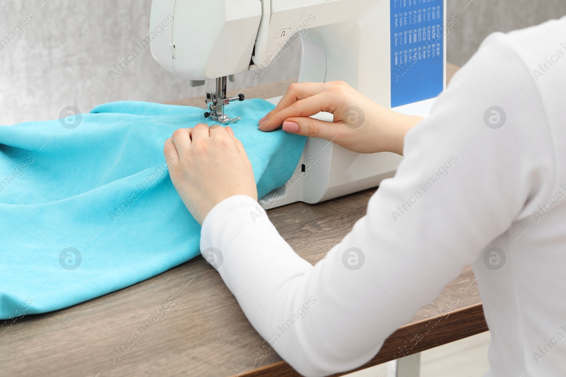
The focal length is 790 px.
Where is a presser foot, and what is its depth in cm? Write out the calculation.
Position in the image: (220, 102)
Opposite edges: (220, 77), (220, 124)
Size in pixels = 124 - 77 = 47 px
True size ~ 5.5 cm
Depth = focal length * true size / size in pixels = 790 * 5.5 / 47 = 92.4 cm
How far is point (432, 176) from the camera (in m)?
0.60
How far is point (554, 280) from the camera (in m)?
0.64
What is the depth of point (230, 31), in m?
0.86
